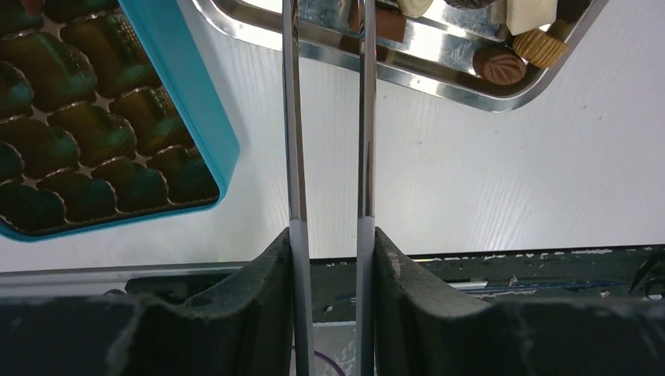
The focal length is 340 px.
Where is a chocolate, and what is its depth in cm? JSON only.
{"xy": [499, 66], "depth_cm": 23.4}
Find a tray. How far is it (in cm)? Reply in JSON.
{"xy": [426, 63], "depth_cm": 24.4}
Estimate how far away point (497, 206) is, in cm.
33.8
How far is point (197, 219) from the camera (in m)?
0.34
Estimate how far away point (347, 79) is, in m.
0.25
